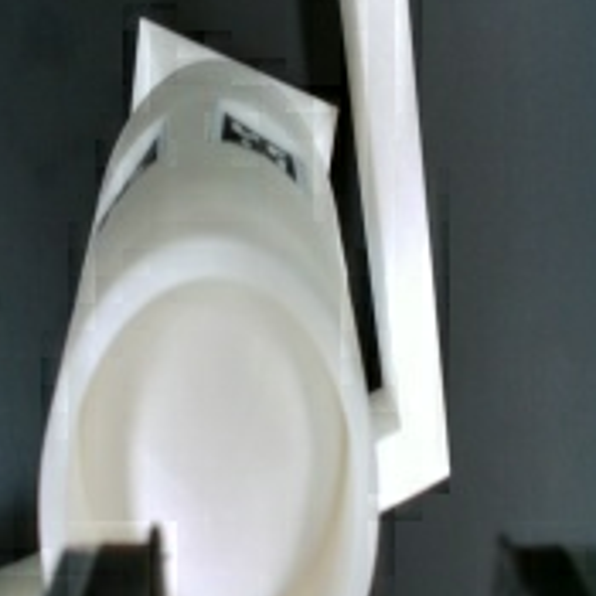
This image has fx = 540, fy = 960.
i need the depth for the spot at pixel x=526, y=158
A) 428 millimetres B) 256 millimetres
B
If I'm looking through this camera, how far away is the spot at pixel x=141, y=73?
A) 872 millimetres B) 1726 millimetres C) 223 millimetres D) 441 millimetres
C
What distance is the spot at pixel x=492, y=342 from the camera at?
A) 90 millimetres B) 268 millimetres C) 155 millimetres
B
